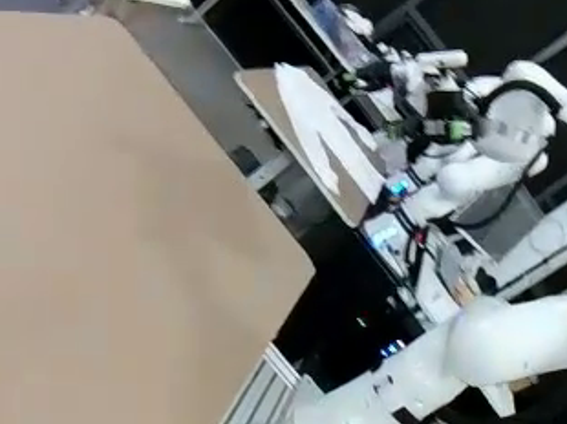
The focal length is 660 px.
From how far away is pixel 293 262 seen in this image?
3.688 ft

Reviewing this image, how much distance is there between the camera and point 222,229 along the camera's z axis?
3.215 feet

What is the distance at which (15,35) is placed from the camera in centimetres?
83.3

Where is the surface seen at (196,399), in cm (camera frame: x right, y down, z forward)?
(-9.4, 19.3, 67.2)

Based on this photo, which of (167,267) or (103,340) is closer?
(103,340)

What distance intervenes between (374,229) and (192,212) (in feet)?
4.228

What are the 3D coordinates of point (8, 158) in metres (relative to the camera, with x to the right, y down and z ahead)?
(-0.294, -0.064, 0.669)

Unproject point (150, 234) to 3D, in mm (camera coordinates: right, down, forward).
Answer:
(-164, 26, 808)

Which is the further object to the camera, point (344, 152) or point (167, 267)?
point (344, 152)

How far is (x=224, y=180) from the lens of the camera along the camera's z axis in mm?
1110

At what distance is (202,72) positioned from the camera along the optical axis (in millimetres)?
4423

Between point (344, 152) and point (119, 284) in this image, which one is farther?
point (344, 152)

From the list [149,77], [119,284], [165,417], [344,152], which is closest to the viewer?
[165,417]

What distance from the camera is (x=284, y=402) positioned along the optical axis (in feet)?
3.566

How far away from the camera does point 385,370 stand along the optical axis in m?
0.992

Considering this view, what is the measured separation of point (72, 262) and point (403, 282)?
5.152 feet

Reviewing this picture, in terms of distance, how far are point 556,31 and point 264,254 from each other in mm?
4128

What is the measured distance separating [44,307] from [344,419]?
0.575 metres

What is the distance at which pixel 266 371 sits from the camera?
110.8cm

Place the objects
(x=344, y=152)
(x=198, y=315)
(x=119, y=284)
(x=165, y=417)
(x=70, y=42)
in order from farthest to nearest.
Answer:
1. (x=344, y=152)
2. (x=70, y=42)
3. (x=198, y=315)
4. (x=119, y=284)
5. (x=165, y=417)

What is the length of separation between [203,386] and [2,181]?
0.305 meters

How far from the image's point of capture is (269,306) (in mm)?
946

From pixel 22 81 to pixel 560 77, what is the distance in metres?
4.439
